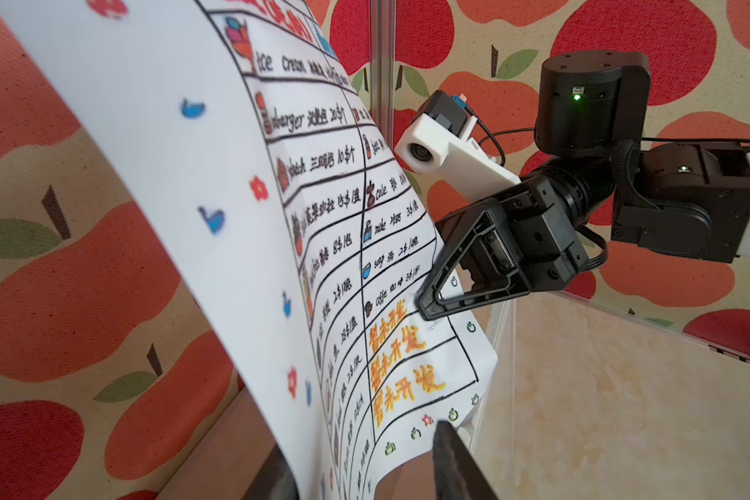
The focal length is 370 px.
Seen from the gripper's frame, the fingertips reach the paper @ (150, 1) by moving 34 millimeters to the left, 91 millimeters up and 4 millimeters forward.
